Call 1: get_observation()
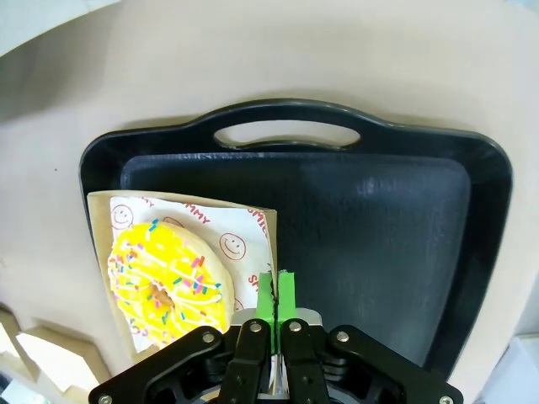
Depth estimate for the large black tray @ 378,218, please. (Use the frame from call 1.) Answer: 195 millimetres
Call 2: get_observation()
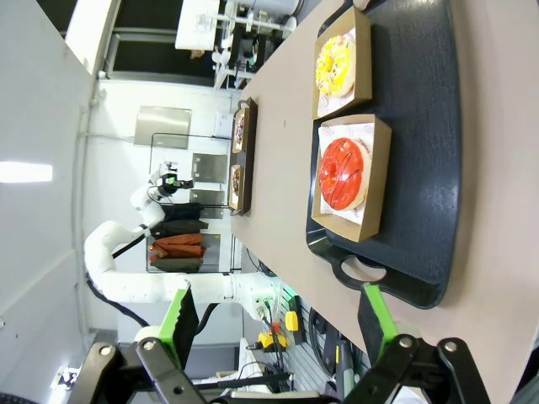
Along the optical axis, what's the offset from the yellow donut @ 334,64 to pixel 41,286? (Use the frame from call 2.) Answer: 2132 millimetres
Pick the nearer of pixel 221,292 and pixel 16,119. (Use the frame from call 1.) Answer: pixel 221,292
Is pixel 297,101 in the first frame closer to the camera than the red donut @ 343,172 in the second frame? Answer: yes
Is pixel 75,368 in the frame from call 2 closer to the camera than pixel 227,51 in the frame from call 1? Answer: no
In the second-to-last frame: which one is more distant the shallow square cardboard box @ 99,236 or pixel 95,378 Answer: pixel 95,378
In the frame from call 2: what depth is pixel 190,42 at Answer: 2899 millimetres
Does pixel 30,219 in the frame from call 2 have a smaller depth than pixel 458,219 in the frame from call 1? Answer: no
